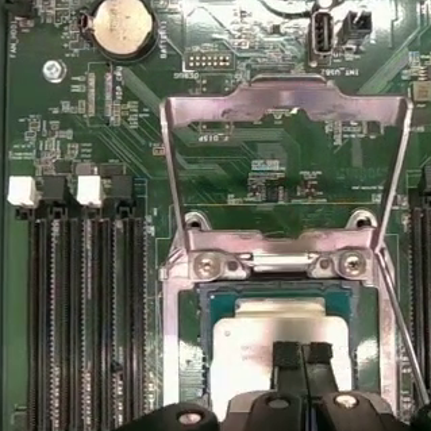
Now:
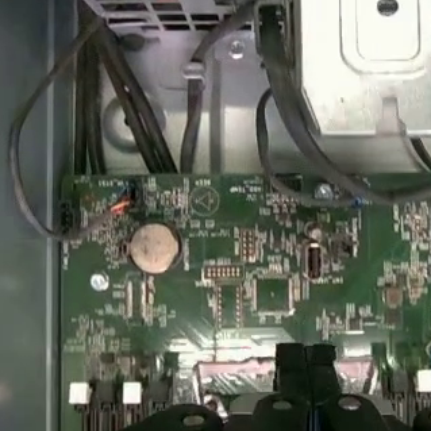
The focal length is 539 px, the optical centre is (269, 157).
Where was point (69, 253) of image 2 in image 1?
[18, 38]
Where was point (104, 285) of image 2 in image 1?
[60, 75]
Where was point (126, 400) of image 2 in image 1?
[82, 199]
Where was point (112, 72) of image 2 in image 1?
out of view
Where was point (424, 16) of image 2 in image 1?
out of view
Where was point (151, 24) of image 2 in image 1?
out of view
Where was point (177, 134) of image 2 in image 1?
out of view
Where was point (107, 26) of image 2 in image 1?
out of view
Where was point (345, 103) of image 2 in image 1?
out of view
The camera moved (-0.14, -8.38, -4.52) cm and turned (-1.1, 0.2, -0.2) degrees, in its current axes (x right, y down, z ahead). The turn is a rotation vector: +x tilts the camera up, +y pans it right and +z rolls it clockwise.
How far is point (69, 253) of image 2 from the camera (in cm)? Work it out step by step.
Same point in image 1: (18, 38)
Lens distortion: small
With the camera's turn undone = (18, 38) rotated by (1.1, -0.2, 0.2) degrees = (15, 26)
Parallax in y = 26 − 253 = -227 px
Pixels from centre = 26 − 157 = -131 px
Depth = (focal length × move down − pixels from centre × move ahead) / parallax = (539 × (-8.38) − (-131) × (-4.52)) / (-227) = (-4516.82 − 592.12) / (-227) = -5108.94 / (-227) = 22.5 cm
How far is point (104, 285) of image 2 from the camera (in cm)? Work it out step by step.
Same point in image 1: (60, 75)
Lens distortion: small
With the camera's turn undone = (60, 75) rotated by (1.1, -0.2, 0.2) degrees = (57, 64)
Parallax in y = 64 − 285 = -221 px
Pixels from centre = 64 − 157 = -93 px
Depth = (focal length × move down − pixels from centre × move ahead) / parallax = (539 × (-8.38) − (-93) × (-4.52)) / (-221) = (-4516.82 − 420.36) / (-221) = -4937.18 / (-221) = 22.3 cm
